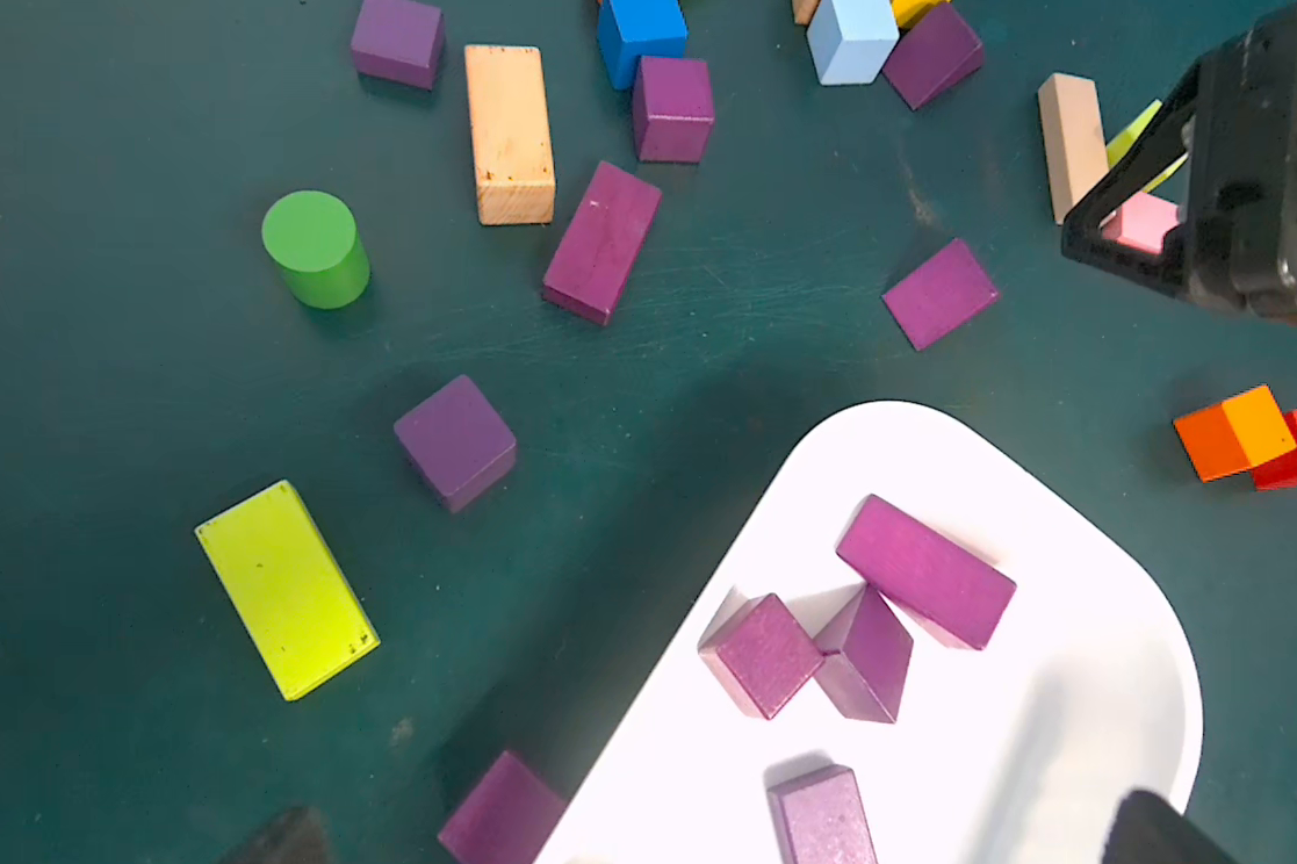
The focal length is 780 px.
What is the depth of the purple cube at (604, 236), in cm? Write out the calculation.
Real span ≈ 5.8 cm
Opposite edges: (571, 310), (633, 176)
Span in the image = √((633 − 571)² + (310 − 176)²) = 148 px
Depth = focal length × real span ÷ span in the image = 780 × 5.8 ÷ 148 = 30.6 cm
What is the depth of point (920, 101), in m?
0.381
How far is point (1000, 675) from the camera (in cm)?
31.2
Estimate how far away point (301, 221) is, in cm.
26.4
